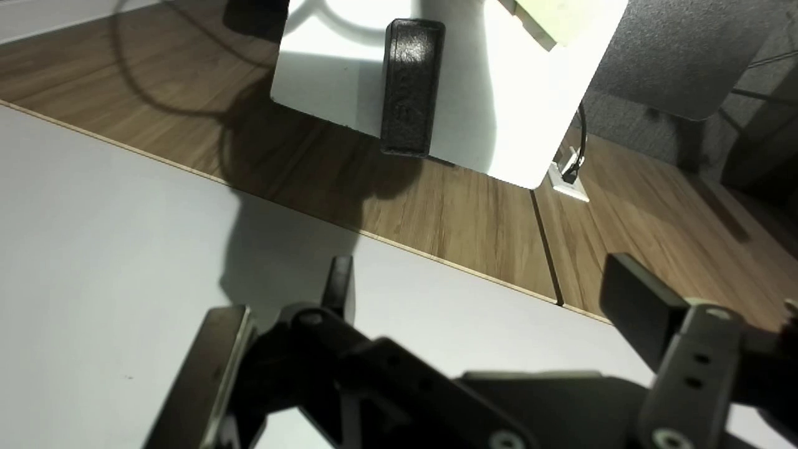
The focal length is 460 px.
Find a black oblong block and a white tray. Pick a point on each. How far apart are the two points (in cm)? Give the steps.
Black oblong block: at (413, 88), depth ≈ 45.4 cm
White tray: at (464, 118), depth ≈ 46.6 cm
Difference in the image plane ≈ 5.9 cm
Depth difference = 46.6 − 45.4 = 1.2 cm
Straight-line distance = √(difference in the image plane² + depth difference²) = √(5.9² + 1.2²) = 6.0 cm
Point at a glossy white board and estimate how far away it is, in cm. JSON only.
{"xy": [156, 225], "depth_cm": 51.8}
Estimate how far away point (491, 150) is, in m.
0.472
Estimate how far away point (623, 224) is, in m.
0.920
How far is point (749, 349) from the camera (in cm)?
11.1
